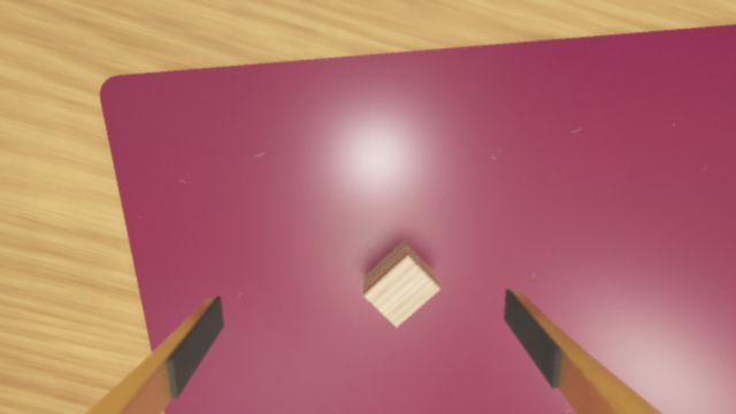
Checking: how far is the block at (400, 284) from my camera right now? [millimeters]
243 millimeters

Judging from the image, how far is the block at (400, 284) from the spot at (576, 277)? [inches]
4.9 inches

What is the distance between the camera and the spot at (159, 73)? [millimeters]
249 millimeters

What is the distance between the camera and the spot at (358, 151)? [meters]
0.258 meters

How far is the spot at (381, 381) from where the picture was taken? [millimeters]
292 millimeters

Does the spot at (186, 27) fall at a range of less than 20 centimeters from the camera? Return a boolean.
false

